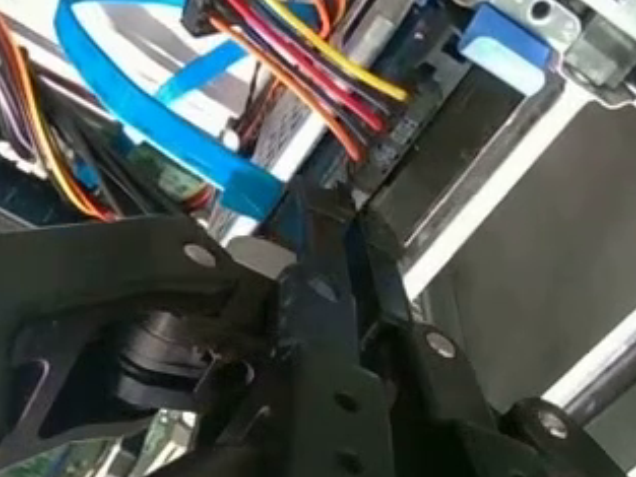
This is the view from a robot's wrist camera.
The depth at pixel (9, 413) is 7.4 cm.
From the look of it, pixel (515, 289) is 26.8 cm from the camera.
Looking through the camera, pixel (407, 335) is about 13.1 cm away.
The straight-line distance between pixel (9, 413) and pixel (515, 289) is 21.5 cm.
The offset in depth of pixel (299, 189) relative to pixel (543, 465) is 5.6 cm.
